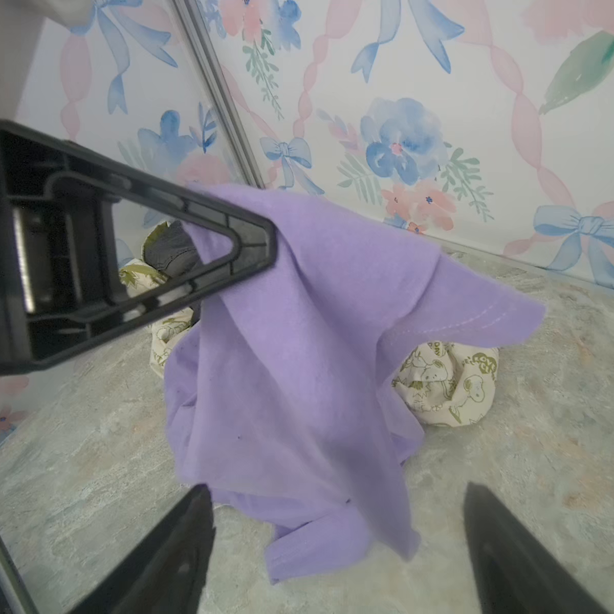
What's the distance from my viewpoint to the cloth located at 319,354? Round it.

5 in

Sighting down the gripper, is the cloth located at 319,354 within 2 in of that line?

Yes

